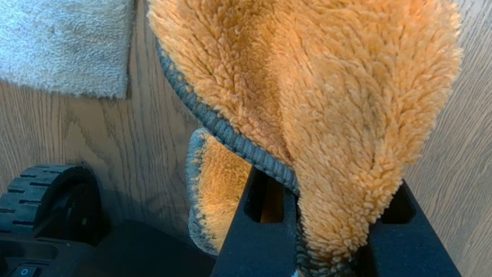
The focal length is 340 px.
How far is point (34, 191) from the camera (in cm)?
40.2
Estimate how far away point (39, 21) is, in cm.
38.3
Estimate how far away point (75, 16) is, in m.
0.381
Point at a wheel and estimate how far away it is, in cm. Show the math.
Pixel: (44, 183)
Edges: (31, 167), (47, 215)
Size in the image = sqrt((47 - 31)^2 + (215 - 167)^2) = 51 px
Real size: about 6.5 cm
Depth = focal length * real size / size in the image = 340 * 6.5 / 51 = 43.3 cm
